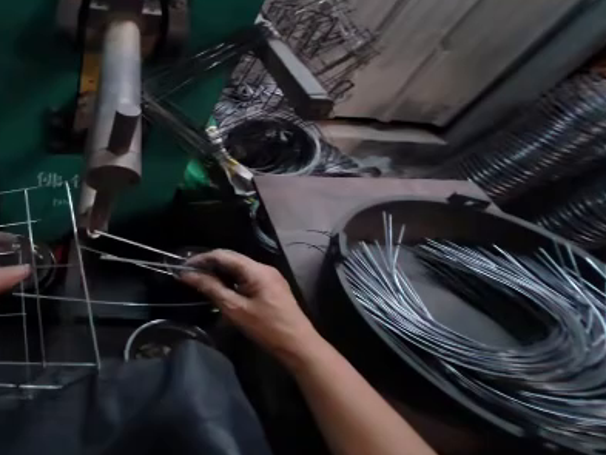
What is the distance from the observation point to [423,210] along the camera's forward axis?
0.886m

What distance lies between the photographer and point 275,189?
903mm

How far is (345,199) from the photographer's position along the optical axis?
0.975 m

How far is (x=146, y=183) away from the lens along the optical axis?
89.0 cm

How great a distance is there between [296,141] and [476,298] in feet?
2.016

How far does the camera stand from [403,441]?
41.1 cm

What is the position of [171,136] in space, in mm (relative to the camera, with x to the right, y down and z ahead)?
(-196, -186, 749)

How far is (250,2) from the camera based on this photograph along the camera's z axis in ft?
1.870

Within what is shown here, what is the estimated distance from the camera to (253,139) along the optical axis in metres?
1.236

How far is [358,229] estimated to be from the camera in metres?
0.848

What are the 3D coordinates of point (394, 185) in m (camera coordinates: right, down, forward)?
(0.162, -0.112, 1.046)

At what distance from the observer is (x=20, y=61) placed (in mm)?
552

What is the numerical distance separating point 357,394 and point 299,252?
1.352 ft

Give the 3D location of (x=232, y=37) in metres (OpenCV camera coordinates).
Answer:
(-0.076, -0.320, 0.596)
